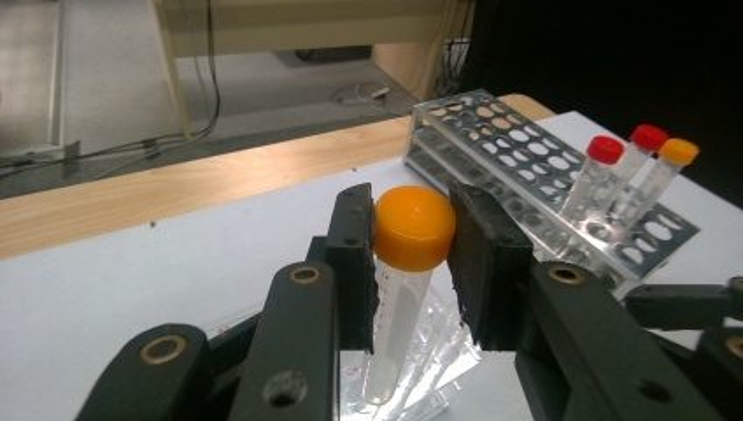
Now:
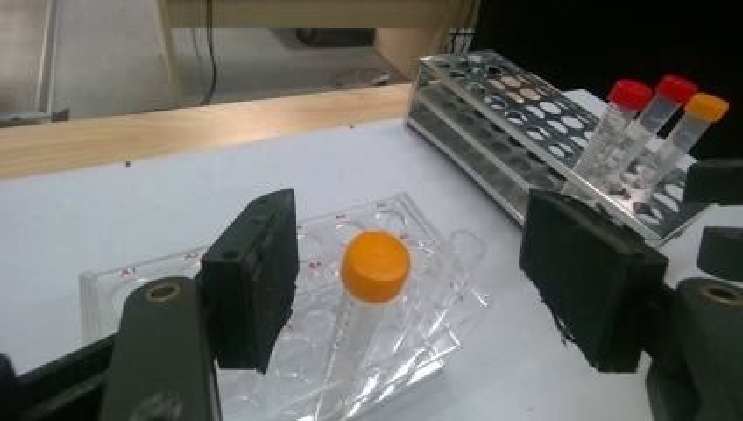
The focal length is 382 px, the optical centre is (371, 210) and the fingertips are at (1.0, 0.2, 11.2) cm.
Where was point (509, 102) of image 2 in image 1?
[498, 145]
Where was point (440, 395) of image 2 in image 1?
out of view
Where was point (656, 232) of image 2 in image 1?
[635, 273]
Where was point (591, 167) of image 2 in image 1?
[576, 209]
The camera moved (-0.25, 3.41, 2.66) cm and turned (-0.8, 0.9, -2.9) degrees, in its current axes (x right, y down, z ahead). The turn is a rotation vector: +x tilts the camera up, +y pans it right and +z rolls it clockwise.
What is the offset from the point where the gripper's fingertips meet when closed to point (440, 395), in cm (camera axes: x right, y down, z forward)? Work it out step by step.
Match in image 1: out of view, so can't triangulate
Depth: about 21.1 cm
Right of the camera = (x - centre x) * depth / focal length = (440 - 371) * 21.1 / 382 = 3.8 cm
Down from the camera = (y - centre y) * depth / focal length = (395 - 210) * 21.1 / 382 = 10.2 cm
Offset = (right, down, depth) - fingertips = (3.8, 10.2, 21.1) - (1.0, 0.2, 11.2) = (2.8, 10.0, 9.9) cm
Would the fingertips close on that exact spot? no
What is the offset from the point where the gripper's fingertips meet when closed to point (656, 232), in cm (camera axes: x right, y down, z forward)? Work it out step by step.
Match in image 1: (635, 273)
Lens distortion: small
With the camera's turn undone = (635, 273) rotated by (0.8, -0.9, 2.9) degrees = (622, 280)
Parallax in y = 280 - 232 = 48 px
Pixels from centre = 280 - 210 = 70 px
Depth = (focal length * move down - pixels from centre * move ahead) / parallax = (382 * 3.41 - 70 * 2.66) / 48 = (1302.62 - 186.2) / 48 = 1116.42 / 48 = 23.3 cm
Right of the camera: about 17.7 cm
Down from the camera: about 1.3 cm
Offset = (right, down, depth) - fingertips = (17.7, 1.3, 23.3) - (1.0, 0.2, 11.2) = (16.7, 1.1, 12.1) cm
Would the fingertips close on that exact spot? no
